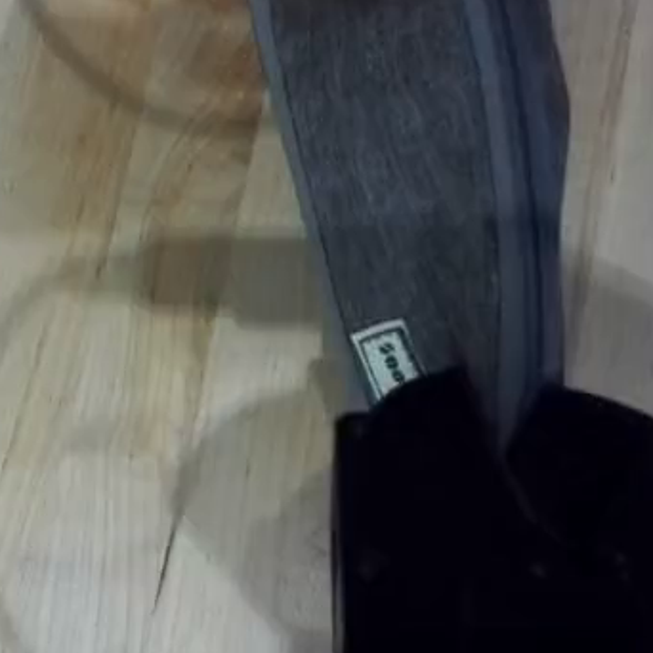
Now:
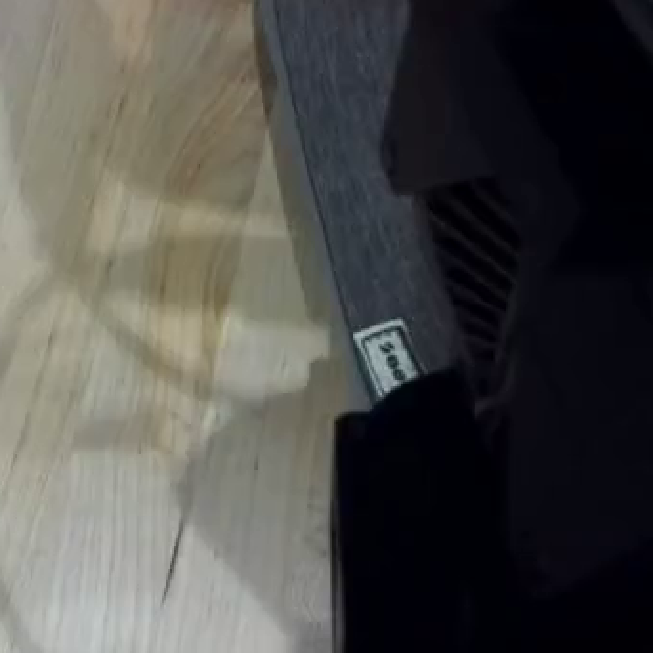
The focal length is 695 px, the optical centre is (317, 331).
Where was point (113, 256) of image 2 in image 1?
[103, 259]
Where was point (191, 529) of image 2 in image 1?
[183, 534]
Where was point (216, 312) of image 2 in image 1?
[207, 315]
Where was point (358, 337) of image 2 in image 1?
[355, 338]
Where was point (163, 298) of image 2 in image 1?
[153, 302]
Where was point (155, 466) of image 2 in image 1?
[146, 471]
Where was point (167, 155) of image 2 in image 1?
[156, 158]
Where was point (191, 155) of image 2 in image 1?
[181, 158]
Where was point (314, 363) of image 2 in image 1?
[308, 365]
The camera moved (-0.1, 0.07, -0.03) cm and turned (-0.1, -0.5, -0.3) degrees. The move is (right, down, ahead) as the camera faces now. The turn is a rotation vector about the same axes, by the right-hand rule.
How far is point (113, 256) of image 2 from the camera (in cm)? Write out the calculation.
In image 1: (103, 259)
Lens distortion: small
With the camera's turn undone = (103, 259) rotated by (0.1, 0.5, 0.3) degrees = (110, 257)
Shift in x = 110 - 113 = -3 px, too small to triangulate
Depth by eye: about 26.6 cm
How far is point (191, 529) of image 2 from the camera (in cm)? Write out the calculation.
In image 1: (183, 534)
Lens distortion: small
With the camera's turn undone = (183, 534) rotated by (0.1, 0.5, 0.3) degrees = (188, 532)
Shift in x = 188 - 191 = -3 px, too small to triangulate
Depth by eye: about 25.9 cm
